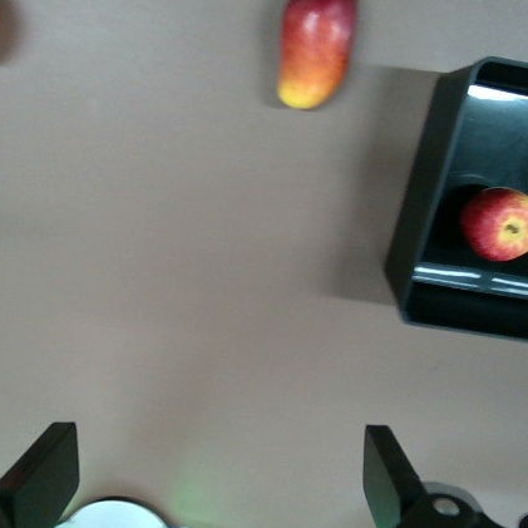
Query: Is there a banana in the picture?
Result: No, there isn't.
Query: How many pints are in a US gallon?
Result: There are 8 pints in a US gallon.
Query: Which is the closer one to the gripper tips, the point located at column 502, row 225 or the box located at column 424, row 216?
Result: The box
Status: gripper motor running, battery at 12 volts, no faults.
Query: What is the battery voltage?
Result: The battery is at 12 volts.
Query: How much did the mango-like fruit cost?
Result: Can't tell from the photo.
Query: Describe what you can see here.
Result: A pale surface holds a red and yellow fruit and a dark box with a red fruit inside, with dark gripper fingers at the bottom edge.
